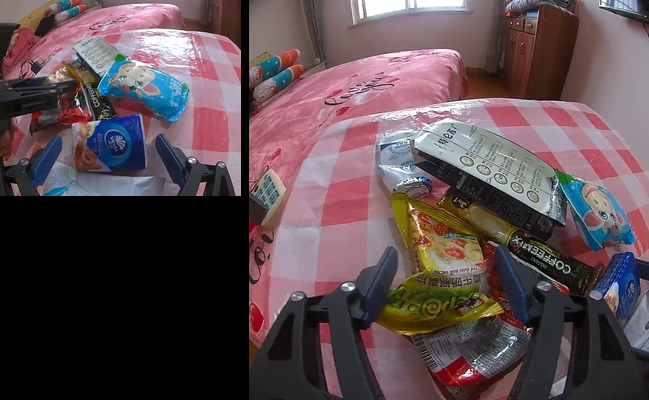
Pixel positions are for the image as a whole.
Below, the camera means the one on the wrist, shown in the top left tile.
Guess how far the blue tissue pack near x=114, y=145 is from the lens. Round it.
Around 0.10 m
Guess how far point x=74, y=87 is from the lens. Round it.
Around 0.18 m
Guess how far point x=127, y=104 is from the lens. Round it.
Around 0.17 m
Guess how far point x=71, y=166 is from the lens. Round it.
Around 0.13 m
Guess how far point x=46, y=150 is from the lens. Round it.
Around 0.08 m
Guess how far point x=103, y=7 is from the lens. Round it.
Around 2.24 m
